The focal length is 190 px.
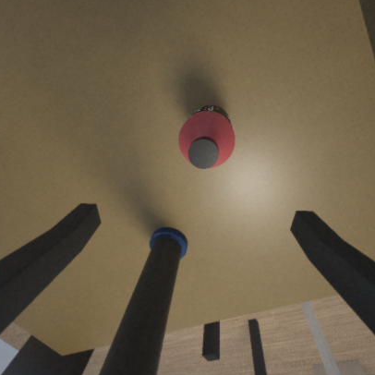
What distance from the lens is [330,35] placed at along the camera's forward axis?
24.3cm

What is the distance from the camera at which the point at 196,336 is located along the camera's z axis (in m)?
2.245

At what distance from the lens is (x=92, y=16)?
10.76 inches

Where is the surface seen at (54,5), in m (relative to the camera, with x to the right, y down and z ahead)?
(-0.200, -0.272, 0.275)

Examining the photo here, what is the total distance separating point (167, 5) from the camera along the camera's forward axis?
25.4 cm

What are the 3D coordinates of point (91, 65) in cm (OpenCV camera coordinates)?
(-15.7, -20.2, 30.5)

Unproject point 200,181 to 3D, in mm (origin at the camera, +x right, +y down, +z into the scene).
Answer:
(26, -14, 376)

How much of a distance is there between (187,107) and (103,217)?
1.055 ft

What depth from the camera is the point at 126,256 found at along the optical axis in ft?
1.678

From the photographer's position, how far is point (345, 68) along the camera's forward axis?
0.257 meters

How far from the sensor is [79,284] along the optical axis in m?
0.605

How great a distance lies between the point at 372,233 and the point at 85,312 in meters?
0.846

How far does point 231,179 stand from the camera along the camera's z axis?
0.364 metres

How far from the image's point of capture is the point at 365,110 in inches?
10.91
